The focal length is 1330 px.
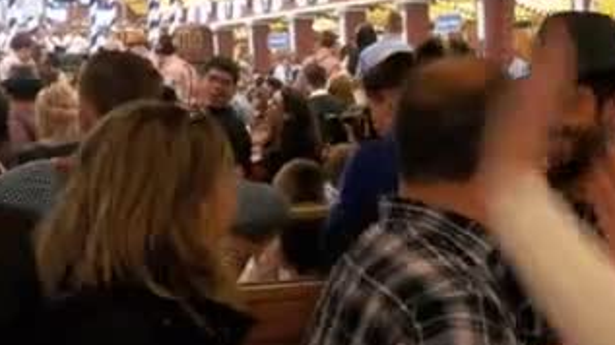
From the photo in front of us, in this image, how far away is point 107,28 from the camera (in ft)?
69.2

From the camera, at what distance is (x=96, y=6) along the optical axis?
20.8 m

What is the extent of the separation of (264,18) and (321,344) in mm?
33871

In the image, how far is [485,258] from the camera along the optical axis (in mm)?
1796

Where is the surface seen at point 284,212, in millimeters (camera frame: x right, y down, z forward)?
(-68, 117, 3940)

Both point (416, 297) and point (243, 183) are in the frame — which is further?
point (243, 183)

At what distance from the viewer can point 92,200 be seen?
2.10 m

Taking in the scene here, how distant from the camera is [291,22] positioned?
3345 centimetres

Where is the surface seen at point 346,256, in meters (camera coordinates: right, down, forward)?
(0.06, 0.12, 1.90)

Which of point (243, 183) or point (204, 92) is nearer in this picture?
point (243, 183)

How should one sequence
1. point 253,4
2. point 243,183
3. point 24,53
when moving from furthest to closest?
point 253,4 > point 24,53 > point 243,183

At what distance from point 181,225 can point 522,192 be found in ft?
3.92

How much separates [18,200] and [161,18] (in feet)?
63.5

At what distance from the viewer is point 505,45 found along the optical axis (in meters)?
21.7

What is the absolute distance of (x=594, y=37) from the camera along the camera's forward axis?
2825 millimetres

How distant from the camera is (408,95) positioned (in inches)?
72.7

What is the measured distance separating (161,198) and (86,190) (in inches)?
5.2

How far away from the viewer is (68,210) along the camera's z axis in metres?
2.14

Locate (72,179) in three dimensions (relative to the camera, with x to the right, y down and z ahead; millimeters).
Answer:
(-381, 11, 2185)

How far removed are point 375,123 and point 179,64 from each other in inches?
201

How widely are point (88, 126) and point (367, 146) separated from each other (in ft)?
2.70

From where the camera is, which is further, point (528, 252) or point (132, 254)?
point (132, 254)

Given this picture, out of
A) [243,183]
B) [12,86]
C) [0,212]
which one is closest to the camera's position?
[0,212]
